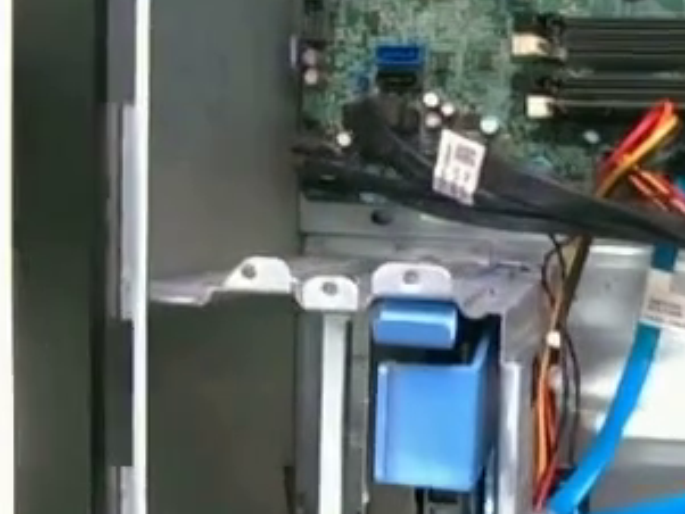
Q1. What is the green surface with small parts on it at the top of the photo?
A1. It is a computer's circuit board.

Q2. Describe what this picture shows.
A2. It shows the inside of an open desktop computer, with metal framing, a blue plastic part, several cables and a green board at the top.

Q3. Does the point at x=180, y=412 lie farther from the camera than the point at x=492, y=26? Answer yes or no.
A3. no

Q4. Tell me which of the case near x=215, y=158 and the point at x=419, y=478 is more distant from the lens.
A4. the case near x=215, y=158

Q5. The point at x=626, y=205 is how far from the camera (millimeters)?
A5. 241 mm

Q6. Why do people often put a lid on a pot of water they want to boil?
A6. The lid keeps heat in, so the water boils sooner.

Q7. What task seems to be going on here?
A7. Working inside an open computer

